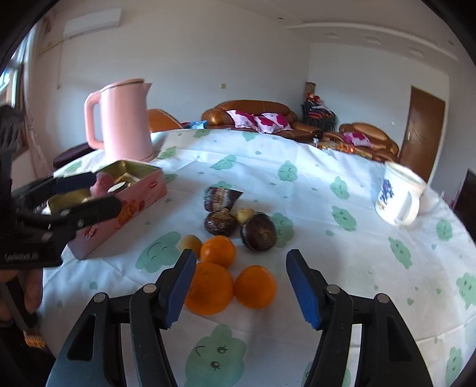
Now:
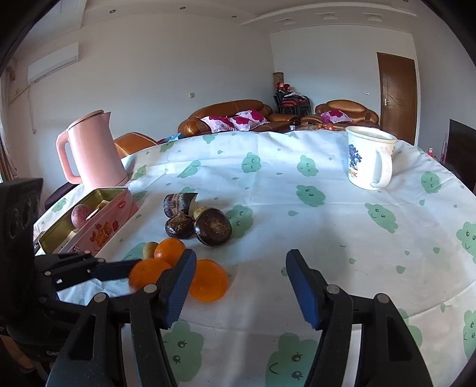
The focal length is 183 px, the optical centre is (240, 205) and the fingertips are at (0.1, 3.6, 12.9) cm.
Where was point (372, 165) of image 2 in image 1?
[400, 204]
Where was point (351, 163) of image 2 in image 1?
[382, 196]
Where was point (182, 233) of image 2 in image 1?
[223, 231]
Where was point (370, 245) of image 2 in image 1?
[390, 276]
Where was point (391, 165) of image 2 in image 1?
[418, 209]
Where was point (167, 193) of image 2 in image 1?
[202, 182]
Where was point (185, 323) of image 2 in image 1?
[227, 328]
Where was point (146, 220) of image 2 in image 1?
[178, 207]
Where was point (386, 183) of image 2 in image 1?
[409, 222]
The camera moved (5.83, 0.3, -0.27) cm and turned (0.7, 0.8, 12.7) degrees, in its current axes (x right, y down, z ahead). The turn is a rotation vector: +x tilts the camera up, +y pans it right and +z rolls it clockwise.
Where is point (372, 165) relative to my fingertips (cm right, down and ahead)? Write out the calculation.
In image 1: (400, 204)
Lens distortion: too large to triangulate
Depth ~ 23.4 cm
Right of the camera ~ 21.3 cm
Down from the camera ~ -6.3 cm
Offset = (right, down, depth) - fingertips = (21.3, -6.3, 23.4) - (0.1, 3.6, 12.9) = (21.2, -9.9, 10.5) cm
Between the fingers? no
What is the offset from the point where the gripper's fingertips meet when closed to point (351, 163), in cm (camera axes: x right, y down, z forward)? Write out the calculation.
In image 1: (382, 196)
Lens distortion: too large to triangulate
Depth ~ 27.4 cm
Right of the camera ~ 19.6 cm
Down from the camera ~ -7.4 cm
Offset = (right, down, depth) - fingertips = (19.6, -7.4, 27.4) - (0.1, 3.6, 12.9) = (19.5, -11.0, 14.5) cm
Between the fingers? no
